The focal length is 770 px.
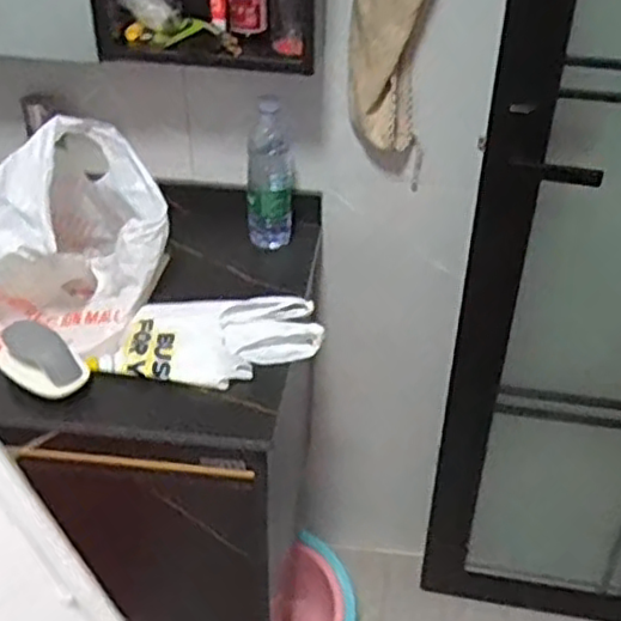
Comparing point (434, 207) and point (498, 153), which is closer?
point (498, 153)

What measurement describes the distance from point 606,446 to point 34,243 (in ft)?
2.889

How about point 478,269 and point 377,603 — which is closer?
point 478,269

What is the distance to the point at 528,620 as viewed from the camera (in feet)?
4.630

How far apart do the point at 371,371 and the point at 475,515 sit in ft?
1.040

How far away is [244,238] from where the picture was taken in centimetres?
107.6

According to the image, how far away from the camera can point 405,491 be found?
138.4 centimetres

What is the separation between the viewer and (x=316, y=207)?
112.3cm

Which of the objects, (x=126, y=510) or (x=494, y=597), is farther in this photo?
(x=494, y=597)

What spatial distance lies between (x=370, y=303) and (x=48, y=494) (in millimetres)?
561

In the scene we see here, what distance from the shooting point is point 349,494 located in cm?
141.0

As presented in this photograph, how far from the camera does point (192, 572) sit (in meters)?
0.939

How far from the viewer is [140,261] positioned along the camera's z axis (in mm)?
914

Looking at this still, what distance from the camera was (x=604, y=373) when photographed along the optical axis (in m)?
1.115

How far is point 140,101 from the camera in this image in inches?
43.67

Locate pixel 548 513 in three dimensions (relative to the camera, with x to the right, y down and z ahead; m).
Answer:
(0.404, 0.345, 1.301)

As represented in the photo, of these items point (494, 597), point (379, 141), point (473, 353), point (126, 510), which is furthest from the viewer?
point (494, 597)

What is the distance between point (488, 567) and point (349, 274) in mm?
609

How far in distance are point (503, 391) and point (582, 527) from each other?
32.0cm

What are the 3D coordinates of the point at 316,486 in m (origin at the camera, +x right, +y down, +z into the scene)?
(0.011, 0.317, 1.400)

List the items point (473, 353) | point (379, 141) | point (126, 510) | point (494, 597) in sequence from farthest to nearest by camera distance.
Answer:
point (494, 597)
point (473, 353)
point (379, 141)
point (126, 510)

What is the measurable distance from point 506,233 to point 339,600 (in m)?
0.720

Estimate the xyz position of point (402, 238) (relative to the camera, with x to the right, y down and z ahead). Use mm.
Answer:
(137, -107, 1144)
